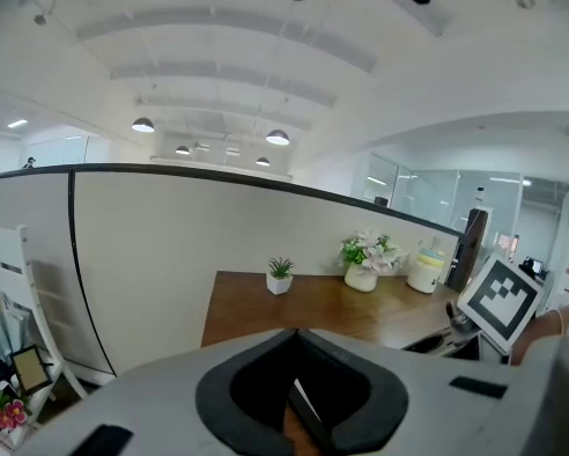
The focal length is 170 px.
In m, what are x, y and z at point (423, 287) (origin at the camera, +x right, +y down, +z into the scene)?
(0.530, 0.217, 0.522)

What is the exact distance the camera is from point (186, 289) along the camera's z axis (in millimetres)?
470

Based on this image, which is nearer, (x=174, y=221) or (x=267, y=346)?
(x=267, y=346)

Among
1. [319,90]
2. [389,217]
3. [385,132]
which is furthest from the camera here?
[319,90]

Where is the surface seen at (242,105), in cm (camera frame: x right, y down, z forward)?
(-107.5, -309.3, 391.5)

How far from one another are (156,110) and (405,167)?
21.263 ft

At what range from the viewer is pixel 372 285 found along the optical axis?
0.492 meters

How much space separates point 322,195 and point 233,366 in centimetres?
52.3

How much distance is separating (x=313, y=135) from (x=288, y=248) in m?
4.933

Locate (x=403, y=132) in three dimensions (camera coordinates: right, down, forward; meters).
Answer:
(1.595, -1.350, 1.956)

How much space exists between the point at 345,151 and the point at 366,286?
11.466ft

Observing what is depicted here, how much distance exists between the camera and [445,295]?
51.5cm

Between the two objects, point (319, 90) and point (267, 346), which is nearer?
point (267, 346)

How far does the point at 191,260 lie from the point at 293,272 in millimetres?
313

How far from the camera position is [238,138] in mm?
5227

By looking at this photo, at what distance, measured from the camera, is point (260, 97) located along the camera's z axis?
11.712ft

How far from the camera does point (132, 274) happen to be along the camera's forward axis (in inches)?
16.56

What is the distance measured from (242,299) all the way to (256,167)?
563.2 centimetres

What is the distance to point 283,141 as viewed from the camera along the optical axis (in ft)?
11.645

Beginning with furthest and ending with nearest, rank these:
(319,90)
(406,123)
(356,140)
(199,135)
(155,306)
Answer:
(199,135) > (319,90) > (356,140) > (406,123) > (155,306)

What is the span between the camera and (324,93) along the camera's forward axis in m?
3.247

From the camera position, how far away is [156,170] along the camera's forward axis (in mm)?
403
